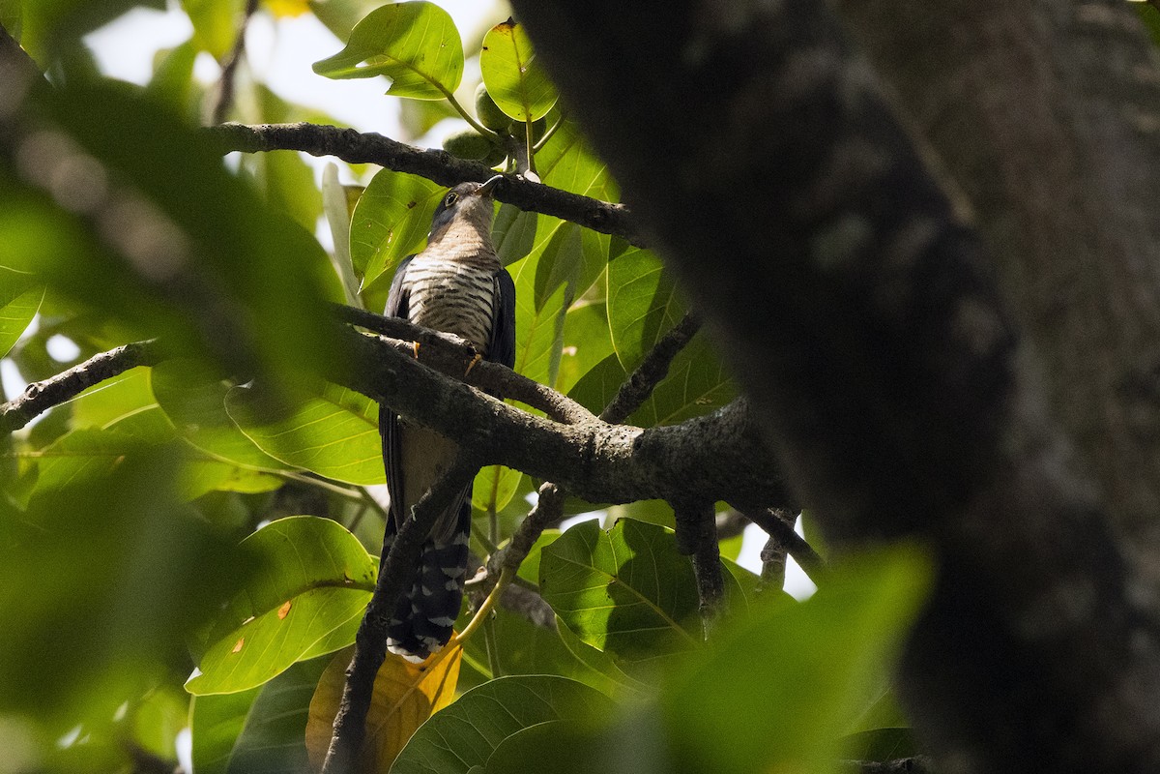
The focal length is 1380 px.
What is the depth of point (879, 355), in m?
0.42
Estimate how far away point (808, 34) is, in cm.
41.9
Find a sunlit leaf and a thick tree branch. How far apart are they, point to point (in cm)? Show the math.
Sunlit leaf: at (285, 603), depth ≈ 81.7 cm
Thick tree branch: at (424, 168), depth ≈ 76.2 cm
Difference across the image ≈ 26.3 cm
Depth difference = 81.7 − 76.2 = 5.5 cm
Total distance = √(difference across the image² + depth difference²) = √(26.3² + 5.5²) = 26.9 cm
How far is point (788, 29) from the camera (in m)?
0.42
